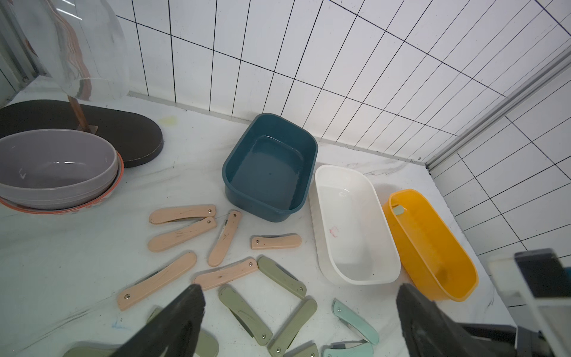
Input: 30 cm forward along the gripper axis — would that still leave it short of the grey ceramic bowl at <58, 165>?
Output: nope
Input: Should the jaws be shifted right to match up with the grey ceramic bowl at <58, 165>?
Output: nope
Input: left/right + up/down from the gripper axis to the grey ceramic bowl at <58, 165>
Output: left: 33.3 cm, down: 2.2 cm
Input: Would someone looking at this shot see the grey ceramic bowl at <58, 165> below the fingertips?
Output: nope
